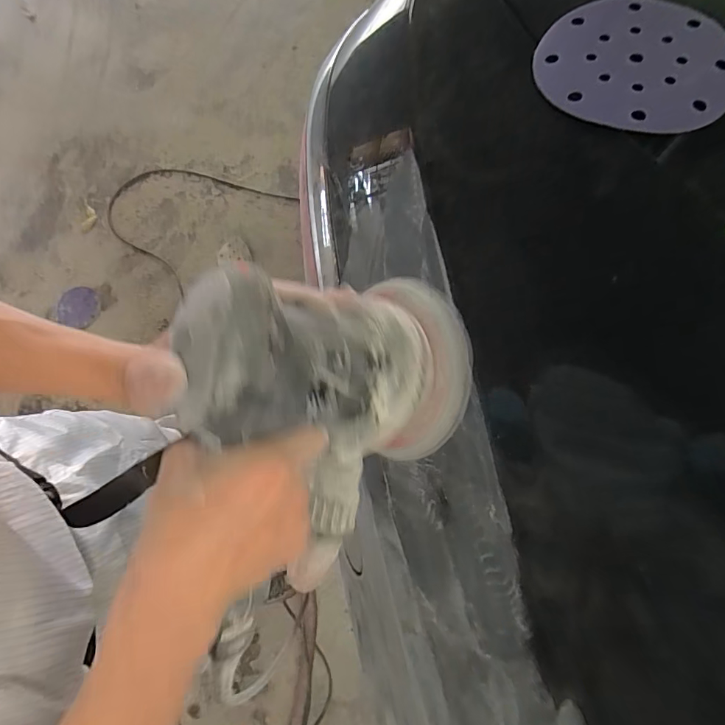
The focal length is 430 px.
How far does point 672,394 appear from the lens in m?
0.498

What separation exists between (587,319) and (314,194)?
0.348 meters

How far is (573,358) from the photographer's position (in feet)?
1.764

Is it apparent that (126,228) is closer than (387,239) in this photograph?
No

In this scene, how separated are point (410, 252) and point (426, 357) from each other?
95mm

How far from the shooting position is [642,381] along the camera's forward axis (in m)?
0.512

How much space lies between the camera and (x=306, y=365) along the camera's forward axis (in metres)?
0.258

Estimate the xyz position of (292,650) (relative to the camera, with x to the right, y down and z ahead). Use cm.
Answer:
(-19.2, 78.6, 118.2)

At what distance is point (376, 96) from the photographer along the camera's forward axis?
1.331 feet

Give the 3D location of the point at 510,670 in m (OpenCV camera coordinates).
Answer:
(0.102, 0.211, 0.295)

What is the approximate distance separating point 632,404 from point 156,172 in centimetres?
160.4

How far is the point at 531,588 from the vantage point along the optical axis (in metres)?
0.524

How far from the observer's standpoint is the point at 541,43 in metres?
0.350

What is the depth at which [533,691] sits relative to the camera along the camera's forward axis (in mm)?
285

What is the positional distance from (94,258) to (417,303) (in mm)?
1526

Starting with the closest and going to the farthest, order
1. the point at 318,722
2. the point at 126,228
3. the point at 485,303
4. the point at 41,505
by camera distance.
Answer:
1. the point at 41,505
2. the point at 485,303
3. the point at 318,722
4. the point at 126,228

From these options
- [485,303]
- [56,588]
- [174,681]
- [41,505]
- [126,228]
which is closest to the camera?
[174,681]

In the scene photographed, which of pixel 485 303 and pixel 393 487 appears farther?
pixel 485 303

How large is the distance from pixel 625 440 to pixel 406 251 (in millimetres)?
381

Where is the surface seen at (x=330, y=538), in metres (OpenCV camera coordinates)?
(-0.025, 0.140, 0.345)

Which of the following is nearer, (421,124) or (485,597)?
(485,597)

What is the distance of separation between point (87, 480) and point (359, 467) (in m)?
0.288

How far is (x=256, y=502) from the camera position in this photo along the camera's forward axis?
0.249 meters
